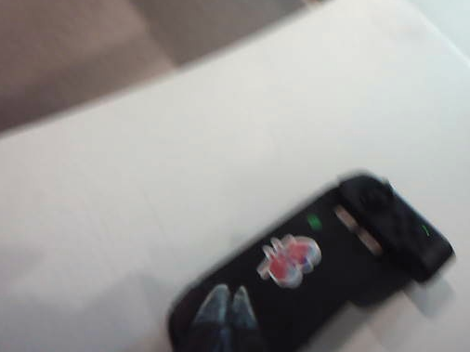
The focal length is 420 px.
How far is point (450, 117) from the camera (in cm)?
48.4
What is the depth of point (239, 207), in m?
0.360
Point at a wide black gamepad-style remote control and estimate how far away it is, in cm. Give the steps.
Pixel: (310, 281)
Edge pixels: (274, 226), (326, 321)
Size in the image = sqrt((326 - 274)^2 + (321 - 226)^2) = 108 px
Physical size ≈ 7.7 cm
Depth = focal length * physical size / size in the image = 420 * 7.7 / 108 = 29.9 cm
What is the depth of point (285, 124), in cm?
42.1
